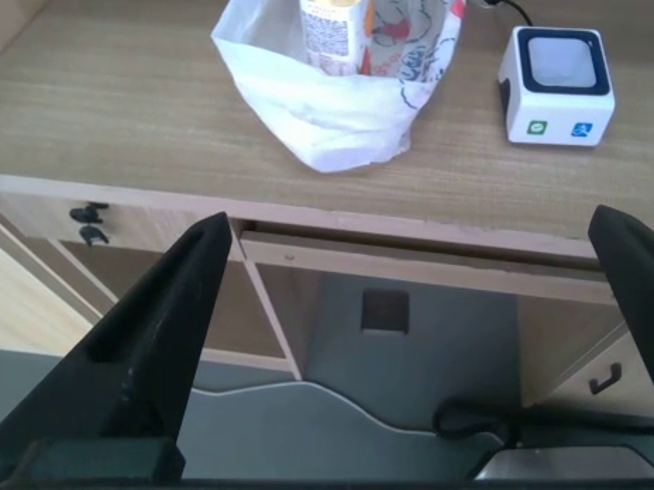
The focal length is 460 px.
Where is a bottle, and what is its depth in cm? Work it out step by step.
Pixel: (334, 3)
Opposite edges: (303, 29), (371, 29)
Size in pixels = 371 - 303 = 68 px
True size: about 6.2 cm
Distance = focal length * true size / size in pixels = 460 * 6.2 / 68 = 41.9 cm
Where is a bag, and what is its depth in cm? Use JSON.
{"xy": [338, 117], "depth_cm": 41.4}
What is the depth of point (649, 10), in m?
0.62
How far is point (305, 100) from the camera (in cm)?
40.7
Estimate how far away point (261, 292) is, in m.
0.65
